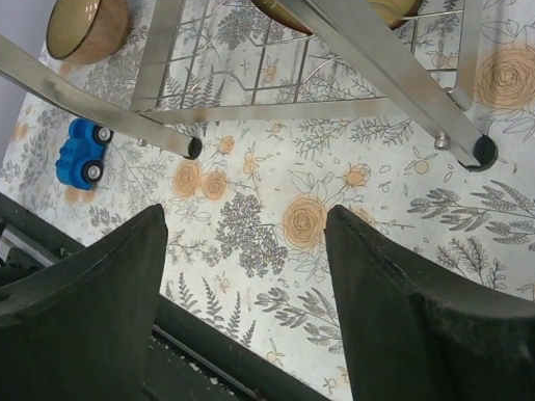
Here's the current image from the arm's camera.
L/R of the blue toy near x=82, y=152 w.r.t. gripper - Left
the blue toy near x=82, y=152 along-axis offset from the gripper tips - 266 millimeters
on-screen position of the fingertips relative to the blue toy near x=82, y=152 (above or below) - Below
